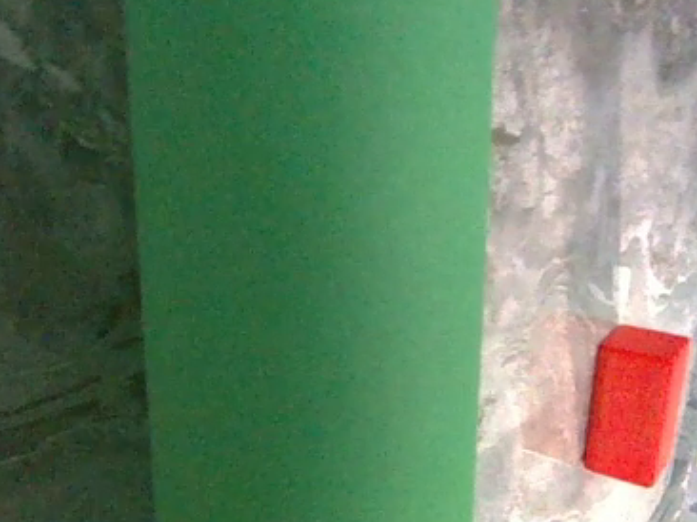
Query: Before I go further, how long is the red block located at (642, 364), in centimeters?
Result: 6.4 centimeters
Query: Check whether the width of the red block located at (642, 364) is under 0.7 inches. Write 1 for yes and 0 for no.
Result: 0
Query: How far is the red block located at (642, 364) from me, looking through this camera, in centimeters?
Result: 30.0 centimeters
